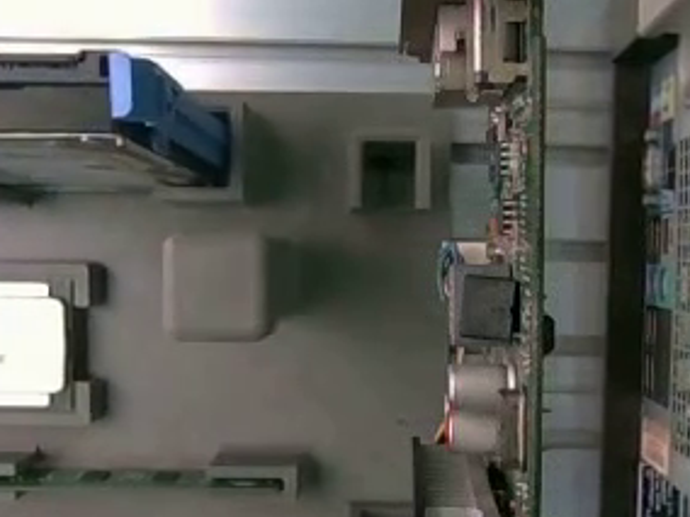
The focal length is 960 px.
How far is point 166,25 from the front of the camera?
40.8 centimetres

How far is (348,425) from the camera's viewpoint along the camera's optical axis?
397mm

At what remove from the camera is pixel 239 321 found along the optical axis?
10.13 inches

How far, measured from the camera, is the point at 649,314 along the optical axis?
36.8 cm

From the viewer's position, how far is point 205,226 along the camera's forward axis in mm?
397

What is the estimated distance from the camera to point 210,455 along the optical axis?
400 millimetres

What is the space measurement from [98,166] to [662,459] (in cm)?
22.5

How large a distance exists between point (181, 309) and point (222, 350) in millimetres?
144

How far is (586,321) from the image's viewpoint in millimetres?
396

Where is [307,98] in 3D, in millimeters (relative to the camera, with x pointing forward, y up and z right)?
(397, 65, -15)

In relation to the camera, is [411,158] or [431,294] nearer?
[411,158]

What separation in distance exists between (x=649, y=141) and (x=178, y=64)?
19.5cm

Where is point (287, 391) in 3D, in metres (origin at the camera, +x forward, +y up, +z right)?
(0.399, -0.056, -0.023)

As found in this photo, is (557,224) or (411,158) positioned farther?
(557,224)

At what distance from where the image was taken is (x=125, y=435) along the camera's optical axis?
40.2 cm

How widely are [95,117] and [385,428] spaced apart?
19.7 cm

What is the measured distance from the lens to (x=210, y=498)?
397 millimetres

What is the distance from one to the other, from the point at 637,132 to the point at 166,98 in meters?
0.199

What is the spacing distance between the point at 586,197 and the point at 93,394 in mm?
218

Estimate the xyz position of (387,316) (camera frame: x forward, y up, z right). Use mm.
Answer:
(396, -24, 18)
